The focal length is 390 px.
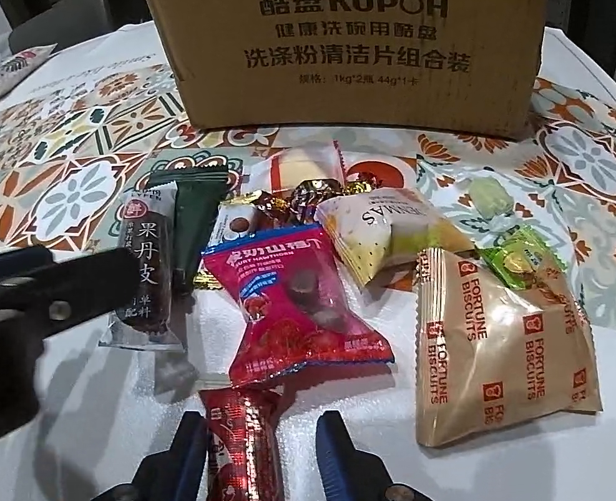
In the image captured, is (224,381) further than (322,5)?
No

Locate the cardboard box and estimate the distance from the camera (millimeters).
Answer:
(343, 20), 188 millimeters

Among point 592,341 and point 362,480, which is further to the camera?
point 592,341

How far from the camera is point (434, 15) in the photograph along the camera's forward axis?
0.177m

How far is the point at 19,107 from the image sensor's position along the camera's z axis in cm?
44.2

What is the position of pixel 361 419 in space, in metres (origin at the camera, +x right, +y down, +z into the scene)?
(0.020, 0.060, 0.128)

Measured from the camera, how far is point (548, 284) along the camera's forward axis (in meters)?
0.118

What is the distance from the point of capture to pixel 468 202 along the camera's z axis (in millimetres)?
196

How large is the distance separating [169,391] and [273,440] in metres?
0.050

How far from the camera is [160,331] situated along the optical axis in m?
0.137

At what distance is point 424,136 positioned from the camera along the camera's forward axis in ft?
0.778

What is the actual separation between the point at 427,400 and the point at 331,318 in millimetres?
44

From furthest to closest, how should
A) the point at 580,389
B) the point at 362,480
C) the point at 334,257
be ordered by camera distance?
the point at 334,257 → the point at 580,389 → the point at 362,480

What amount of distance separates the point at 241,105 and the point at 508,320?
207 mm

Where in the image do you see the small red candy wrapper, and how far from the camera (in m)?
(246, 470), 0.105 m

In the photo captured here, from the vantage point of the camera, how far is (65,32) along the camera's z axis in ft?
2.318

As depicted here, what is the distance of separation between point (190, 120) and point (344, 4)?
0.135 metres

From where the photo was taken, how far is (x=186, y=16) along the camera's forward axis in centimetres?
19.0

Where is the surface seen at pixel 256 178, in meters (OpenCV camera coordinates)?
(-0.029, -0.041, 0.218)
